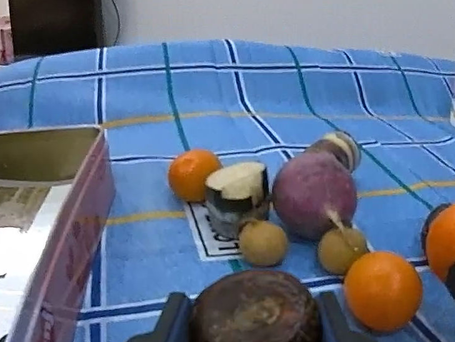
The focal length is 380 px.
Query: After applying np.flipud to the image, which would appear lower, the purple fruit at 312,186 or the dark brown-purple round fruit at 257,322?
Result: the purple fruit
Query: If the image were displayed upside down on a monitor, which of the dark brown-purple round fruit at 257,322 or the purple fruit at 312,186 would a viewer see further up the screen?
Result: the dark brown-purple round fruit
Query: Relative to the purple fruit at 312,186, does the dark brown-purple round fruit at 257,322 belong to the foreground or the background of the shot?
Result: the foreground
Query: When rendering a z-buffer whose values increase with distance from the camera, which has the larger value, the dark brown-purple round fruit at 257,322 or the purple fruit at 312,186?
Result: the purple fruit
